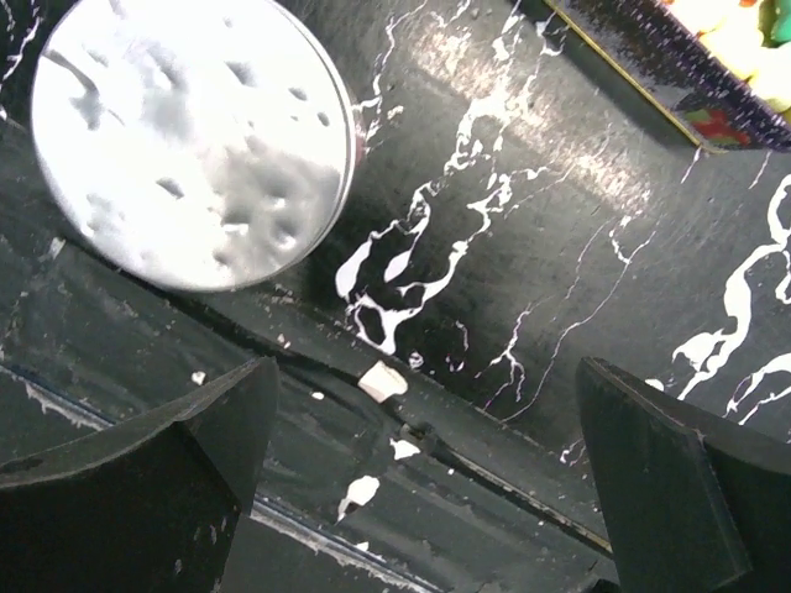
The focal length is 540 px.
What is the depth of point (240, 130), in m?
0.142
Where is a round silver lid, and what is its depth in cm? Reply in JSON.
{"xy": [194, 126], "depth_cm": 14.1}
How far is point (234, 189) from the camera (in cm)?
14.7
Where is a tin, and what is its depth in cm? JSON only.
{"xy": [630, 30], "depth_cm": 17.2}
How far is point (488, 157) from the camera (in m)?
0.213
